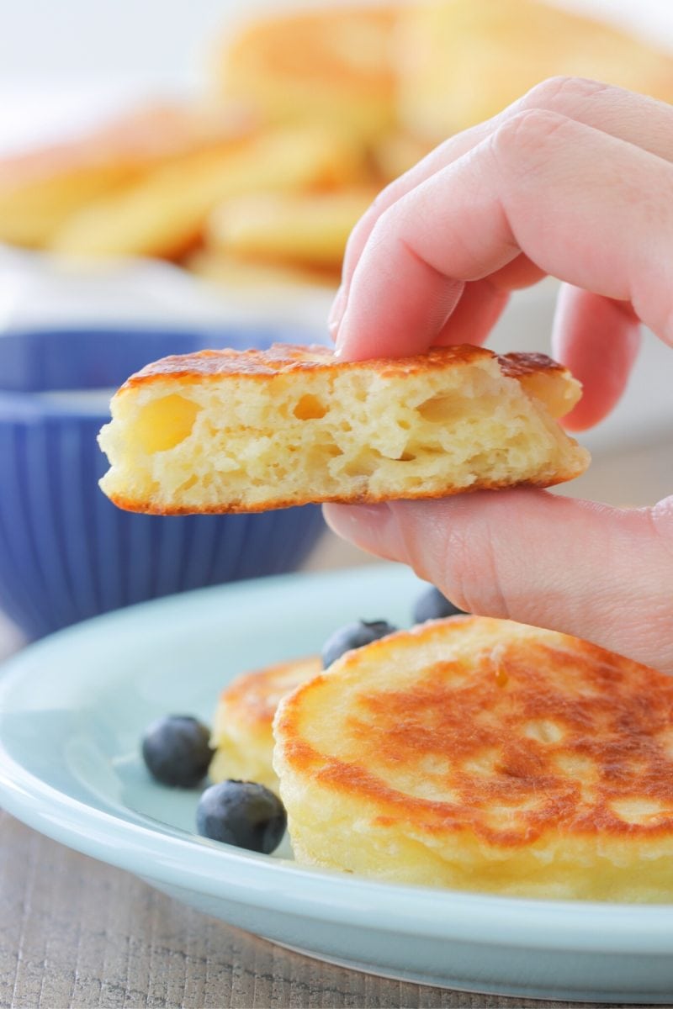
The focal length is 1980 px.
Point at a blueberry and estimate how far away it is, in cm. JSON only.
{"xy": [242, 816], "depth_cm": 33.2}
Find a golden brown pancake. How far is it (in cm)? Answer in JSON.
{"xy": [334, 429], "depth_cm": 31.6}
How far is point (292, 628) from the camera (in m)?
0.424
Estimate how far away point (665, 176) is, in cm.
29.4
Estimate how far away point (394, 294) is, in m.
0.321
